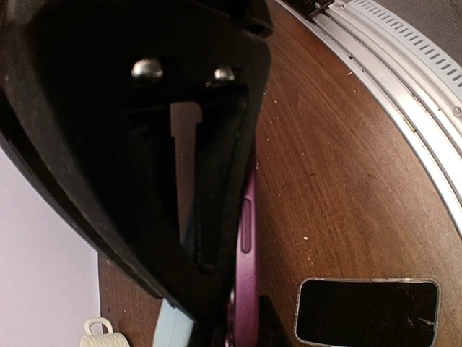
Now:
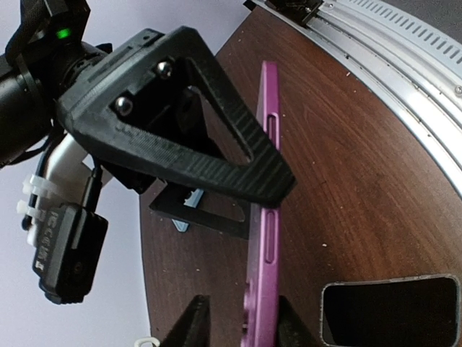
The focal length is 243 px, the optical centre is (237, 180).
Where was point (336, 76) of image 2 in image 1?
[337, 73]
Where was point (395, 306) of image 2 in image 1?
[375, 306]
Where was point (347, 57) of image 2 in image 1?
[350, 58]
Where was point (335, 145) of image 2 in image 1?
[327, 140]
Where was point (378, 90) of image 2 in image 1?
[379, 94]
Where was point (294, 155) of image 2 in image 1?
[282, 142]
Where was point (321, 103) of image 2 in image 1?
[318, 96]
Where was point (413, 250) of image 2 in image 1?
[397, 253]
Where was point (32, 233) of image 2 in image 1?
moved
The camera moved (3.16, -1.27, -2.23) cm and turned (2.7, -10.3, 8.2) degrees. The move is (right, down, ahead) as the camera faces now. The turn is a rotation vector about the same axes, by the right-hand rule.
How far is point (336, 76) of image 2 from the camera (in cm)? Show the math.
Match in image 1: (337, 73)
Lens distortion: too large to triangulate
Depth by eye ≈ 30.5 cm
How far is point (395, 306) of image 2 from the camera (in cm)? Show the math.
Match in image 1: (375, 306)
Lens distortion: too large to triangulate
Depth by eye ≈ 17.7 cm
